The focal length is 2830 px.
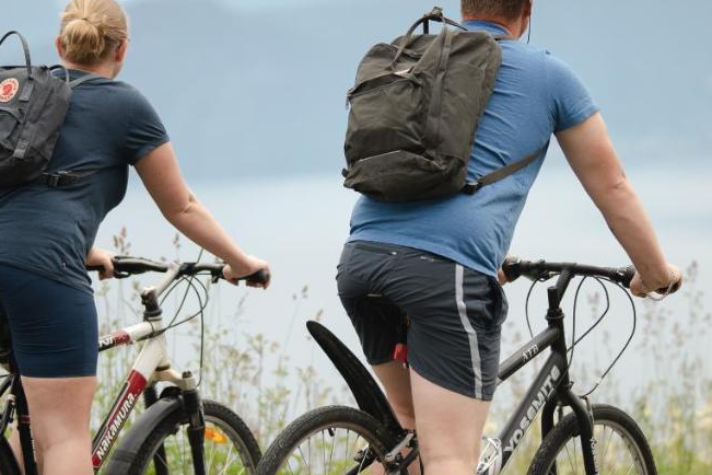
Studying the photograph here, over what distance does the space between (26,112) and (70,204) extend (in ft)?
1.12

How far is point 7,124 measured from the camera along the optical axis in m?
7.84

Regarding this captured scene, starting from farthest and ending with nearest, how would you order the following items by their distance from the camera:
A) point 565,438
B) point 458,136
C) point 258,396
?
point 258,396 > point 565,438 > point 458,136

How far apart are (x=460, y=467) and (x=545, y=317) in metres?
1.44

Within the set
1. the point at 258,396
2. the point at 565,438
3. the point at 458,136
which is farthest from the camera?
the point at 258,396

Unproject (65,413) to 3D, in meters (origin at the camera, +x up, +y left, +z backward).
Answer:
(-0.51, 0.85, -8.21)

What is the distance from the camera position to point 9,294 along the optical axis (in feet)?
26.0

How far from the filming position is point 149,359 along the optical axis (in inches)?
365

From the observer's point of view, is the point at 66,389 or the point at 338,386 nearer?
the point at 66,389

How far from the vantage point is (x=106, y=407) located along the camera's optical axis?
12609 millimetres

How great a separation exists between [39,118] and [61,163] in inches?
9.1

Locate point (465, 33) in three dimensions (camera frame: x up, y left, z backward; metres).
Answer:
(0.56, -0.30, -7.81)

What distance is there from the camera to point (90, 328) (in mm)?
8210

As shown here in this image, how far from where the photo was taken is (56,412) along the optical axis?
8.20 metres

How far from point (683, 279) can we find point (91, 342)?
2066 mm

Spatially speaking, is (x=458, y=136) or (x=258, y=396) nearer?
(x=458, y=136)

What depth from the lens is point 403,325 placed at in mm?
8137

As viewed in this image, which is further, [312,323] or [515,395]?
[515,395]

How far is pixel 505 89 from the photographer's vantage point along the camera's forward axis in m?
7.88

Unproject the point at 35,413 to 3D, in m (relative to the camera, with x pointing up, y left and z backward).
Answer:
(-0.51, 0.93, -8.22)

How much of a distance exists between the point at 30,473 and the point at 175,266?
97 centimetres

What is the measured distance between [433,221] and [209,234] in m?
1.12

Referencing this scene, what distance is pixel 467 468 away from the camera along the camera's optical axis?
310 inches
